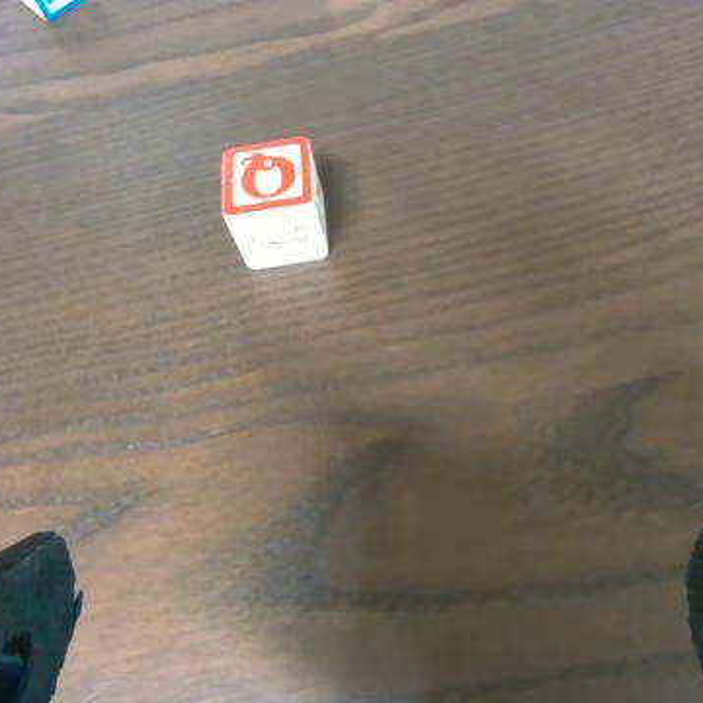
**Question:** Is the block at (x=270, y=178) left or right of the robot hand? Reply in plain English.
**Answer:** With respect to the fingers, the block at (x=270, y=178) is located on the left.

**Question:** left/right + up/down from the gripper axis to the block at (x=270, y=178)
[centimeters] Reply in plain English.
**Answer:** Aligning the claw with the block at (x=270, y=178) in the tool frame takes 3.4 cm left and 3.6 cm up.

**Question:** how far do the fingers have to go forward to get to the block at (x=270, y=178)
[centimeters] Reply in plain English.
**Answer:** The along-axis distance from the fingertips to the block at (x=270, y=178) works out to 13.9 cm.

